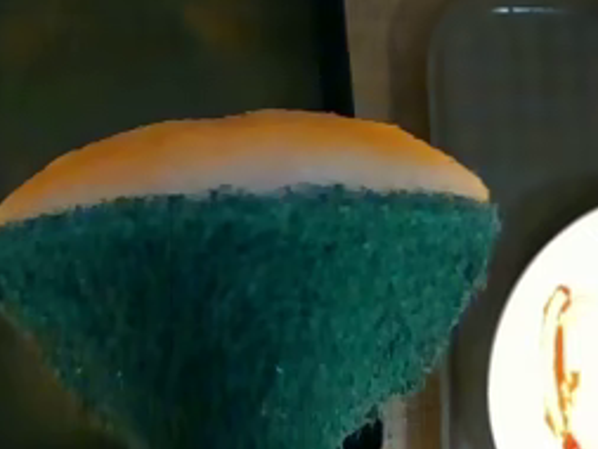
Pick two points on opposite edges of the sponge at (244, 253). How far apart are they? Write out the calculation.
True span ~ 3.7 cm
Endpoints: (130, 130), (384, 404)
Span in the image = sqrt((384 - 130)**2 + (404 - 130)**2) = 374 px
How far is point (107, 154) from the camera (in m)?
0.075
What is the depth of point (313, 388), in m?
0.071
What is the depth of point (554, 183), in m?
0.392
